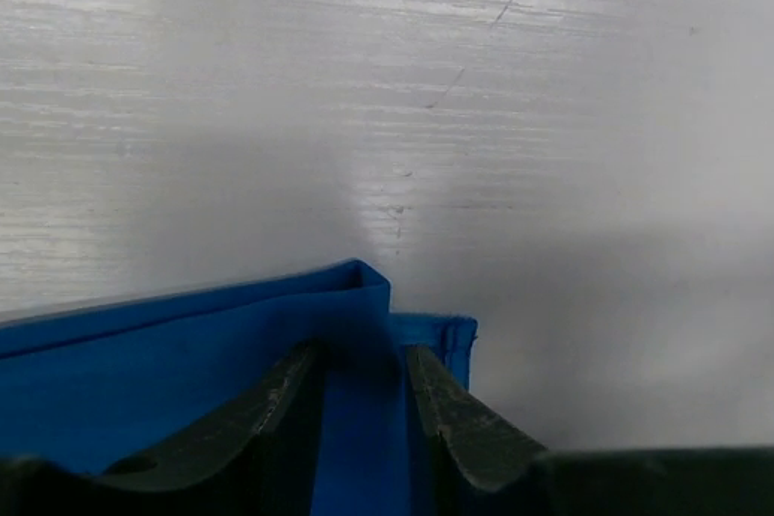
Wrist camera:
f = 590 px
[request] distance left right from fingers to the cloth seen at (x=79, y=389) (metres)?
[reply] 0.067 m to the left
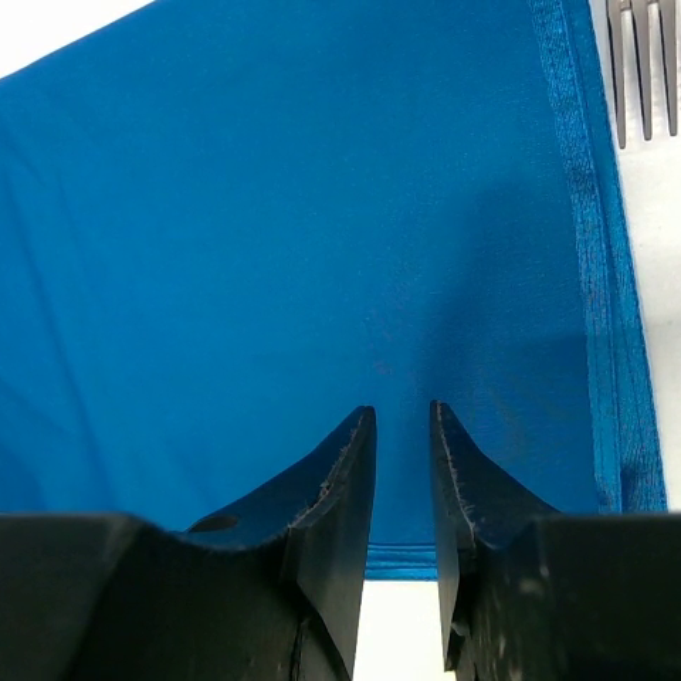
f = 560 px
[request] distance left right from fingers to the silver fork (metres)?
[reply] 0.069 m to the right
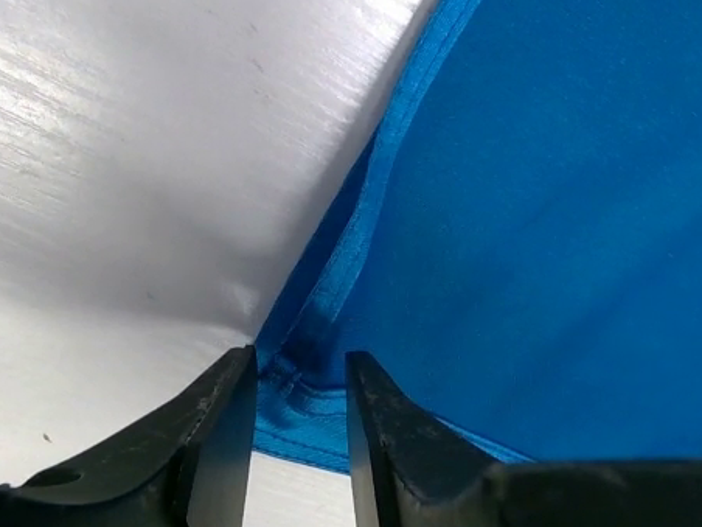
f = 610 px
[request] distance left right from fingers to the cloth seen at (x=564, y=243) (metres)?
[reply] 0.071 m to the right
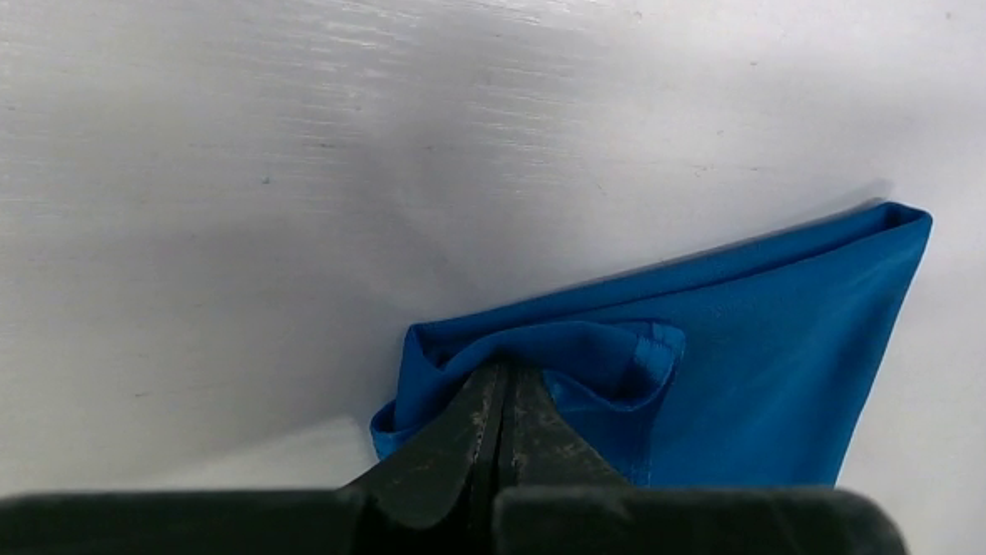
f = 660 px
[request] distance left right from fingers to the cloth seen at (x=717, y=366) (metres)?
[reply] 0.059 m to the right
